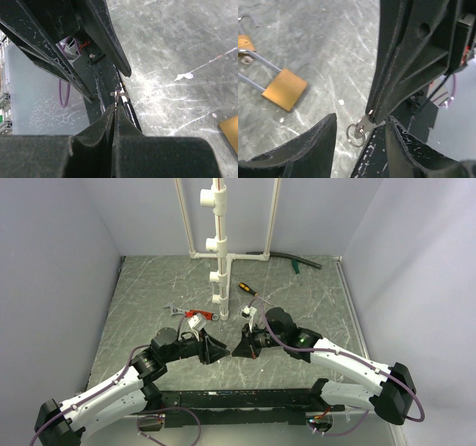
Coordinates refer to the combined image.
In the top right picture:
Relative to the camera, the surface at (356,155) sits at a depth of 35 centimetres.
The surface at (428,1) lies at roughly 12 centimetres from the camera.
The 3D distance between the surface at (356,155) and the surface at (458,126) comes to 30 centimetres.
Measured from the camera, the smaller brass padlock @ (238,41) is 33 centimetres away.
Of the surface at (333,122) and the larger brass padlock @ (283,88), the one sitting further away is the larger brass padlock @ (283,88).
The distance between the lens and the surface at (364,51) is 47 centimetres.
